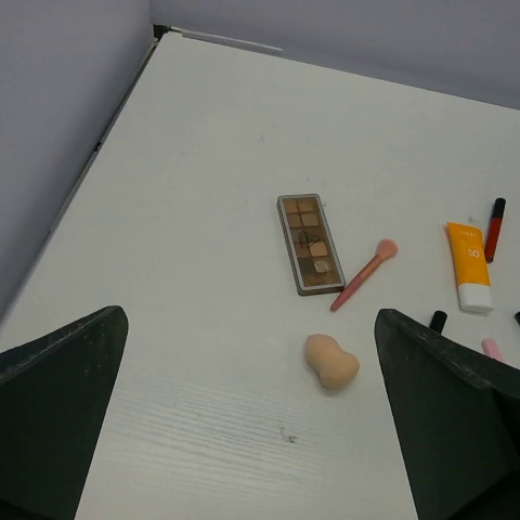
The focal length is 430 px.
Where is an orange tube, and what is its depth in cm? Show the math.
Position in the image: (468, 265)
Endpoints: (454, 270), (486, 264)
Span in the image = √((486 - 454)² + (270 - 264)²) = 33 px
Real span ≈ 3.7 cm
Depth = focal length · real span / span in the image = 430 · 3.7 / 33 = 48.2 cm
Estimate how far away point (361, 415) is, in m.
0.390
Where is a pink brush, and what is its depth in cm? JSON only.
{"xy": [364, 273], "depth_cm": 46.2}
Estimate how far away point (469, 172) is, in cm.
57.5
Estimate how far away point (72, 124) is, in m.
0.513
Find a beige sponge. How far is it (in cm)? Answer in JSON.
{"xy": [332, 362], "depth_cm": 38.2}
